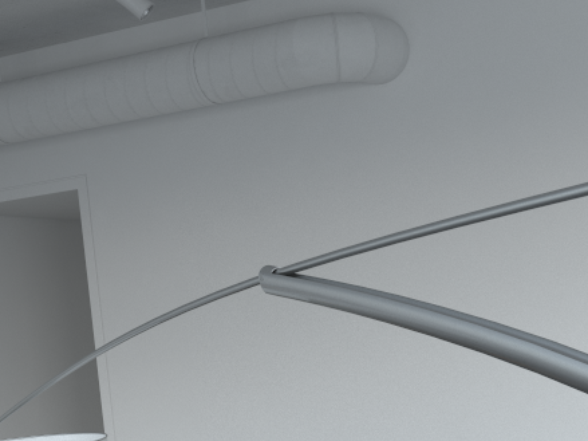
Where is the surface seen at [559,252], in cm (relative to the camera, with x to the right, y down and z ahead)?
(119, 14, 526)

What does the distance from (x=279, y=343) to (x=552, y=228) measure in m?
1.52

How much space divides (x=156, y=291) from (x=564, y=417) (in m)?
2.27

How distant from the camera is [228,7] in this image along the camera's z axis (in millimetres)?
6108

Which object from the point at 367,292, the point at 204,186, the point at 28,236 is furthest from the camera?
the point at 28,236

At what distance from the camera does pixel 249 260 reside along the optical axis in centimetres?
603

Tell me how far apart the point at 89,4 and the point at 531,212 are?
2.33 meters

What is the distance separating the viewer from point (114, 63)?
5938 mm

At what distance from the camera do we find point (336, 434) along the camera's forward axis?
5777 mm

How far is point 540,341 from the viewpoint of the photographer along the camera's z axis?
2.93 ft

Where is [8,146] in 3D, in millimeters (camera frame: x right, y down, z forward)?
(-1557, -396, 6769)

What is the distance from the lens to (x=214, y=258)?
6.12m

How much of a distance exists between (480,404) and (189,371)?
1597 mm

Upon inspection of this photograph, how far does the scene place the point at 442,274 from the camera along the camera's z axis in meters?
5.52

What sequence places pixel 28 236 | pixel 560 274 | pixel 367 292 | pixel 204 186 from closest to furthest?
pixel 367 292
pixel 560 274
pixel 204 186
pixel 28 236

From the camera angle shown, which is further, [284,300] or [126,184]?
[126,184]

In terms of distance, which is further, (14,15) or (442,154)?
(14,15)

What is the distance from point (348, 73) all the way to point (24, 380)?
314 cm

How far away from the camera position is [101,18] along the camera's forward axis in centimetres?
615

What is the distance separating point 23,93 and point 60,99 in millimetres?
240

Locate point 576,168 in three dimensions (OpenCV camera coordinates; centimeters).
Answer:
(126, -23, 523)

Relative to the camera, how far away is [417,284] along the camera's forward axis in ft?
18.3
